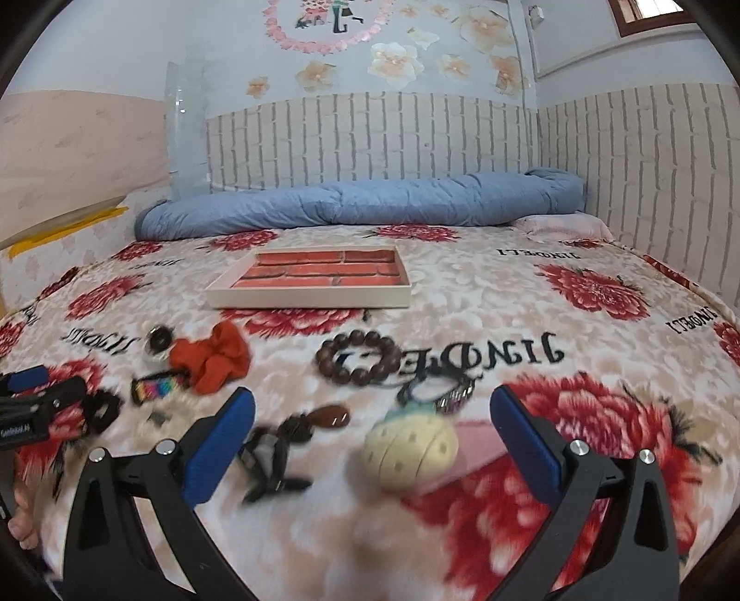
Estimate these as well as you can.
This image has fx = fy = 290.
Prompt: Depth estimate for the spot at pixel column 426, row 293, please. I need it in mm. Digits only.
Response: 459

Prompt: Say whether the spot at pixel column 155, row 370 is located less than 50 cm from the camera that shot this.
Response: Yes.

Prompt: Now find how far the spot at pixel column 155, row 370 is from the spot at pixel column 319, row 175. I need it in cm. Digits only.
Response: 128.1

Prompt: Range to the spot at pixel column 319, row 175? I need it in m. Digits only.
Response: 1.327

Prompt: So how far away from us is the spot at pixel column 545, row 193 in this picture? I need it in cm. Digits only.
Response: 86.4

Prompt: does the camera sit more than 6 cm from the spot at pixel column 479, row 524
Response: Yes.

